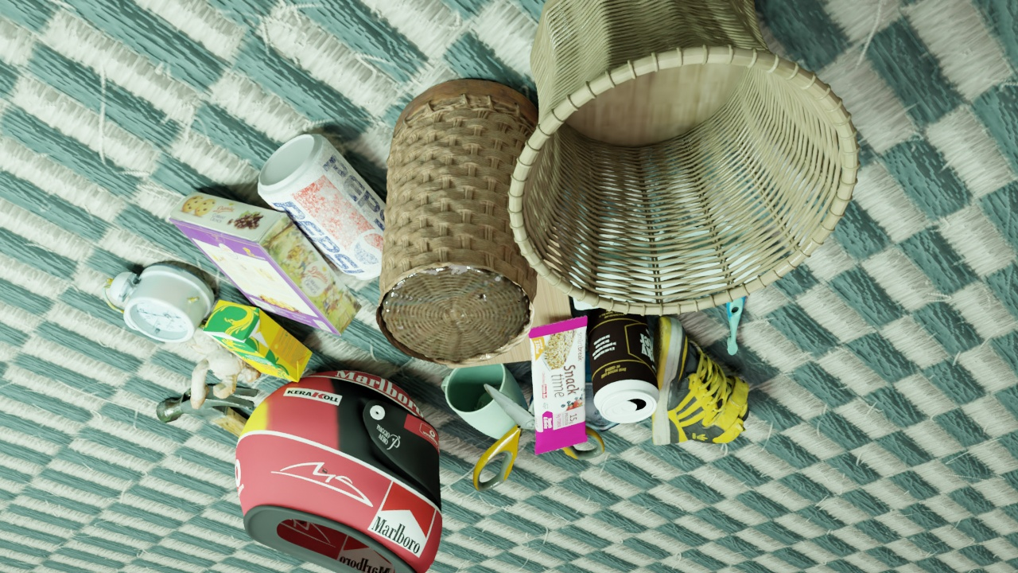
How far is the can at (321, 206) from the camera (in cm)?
69.2
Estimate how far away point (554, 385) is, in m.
0.846
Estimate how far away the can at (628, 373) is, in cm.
82.7
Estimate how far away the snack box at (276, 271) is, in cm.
72.1
